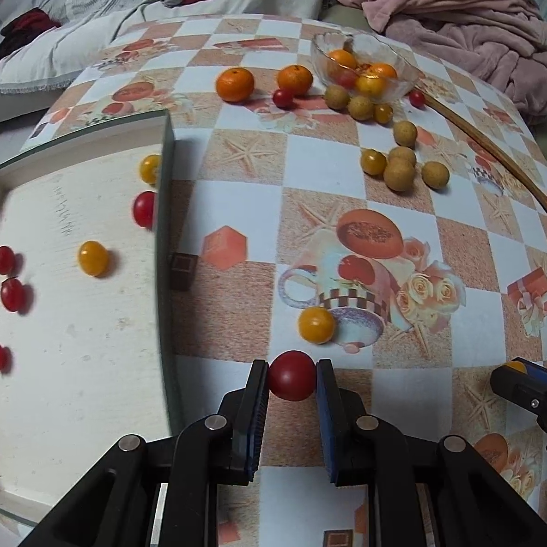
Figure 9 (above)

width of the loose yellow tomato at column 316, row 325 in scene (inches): 1
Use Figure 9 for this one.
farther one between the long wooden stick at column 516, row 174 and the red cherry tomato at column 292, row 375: long wooden stick
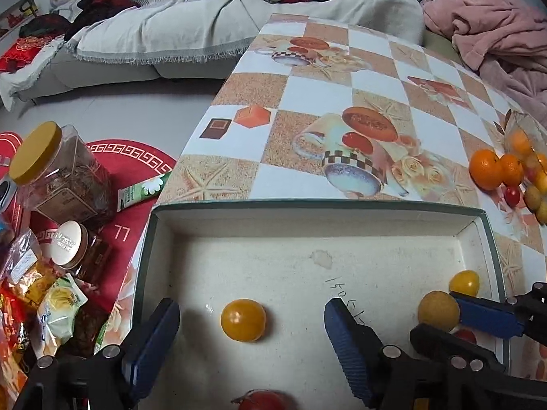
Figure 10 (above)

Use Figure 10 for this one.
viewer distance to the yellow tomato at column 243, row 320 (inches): 4
